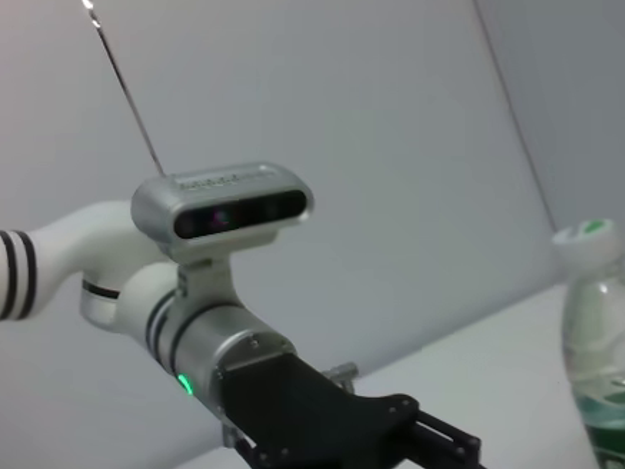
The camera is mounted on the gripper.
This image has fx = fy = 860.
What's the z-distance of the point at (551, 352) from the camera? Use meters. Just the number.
0.783
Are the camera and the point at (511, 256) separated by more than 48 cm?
Yes
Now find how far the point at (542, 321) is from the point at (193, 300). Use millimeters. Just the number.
494
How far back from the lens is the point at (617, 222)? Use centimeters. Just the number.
86.1
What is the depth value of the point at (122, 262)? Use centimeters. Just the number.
57.4
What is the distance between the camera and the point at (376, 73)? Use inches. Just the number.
35.7
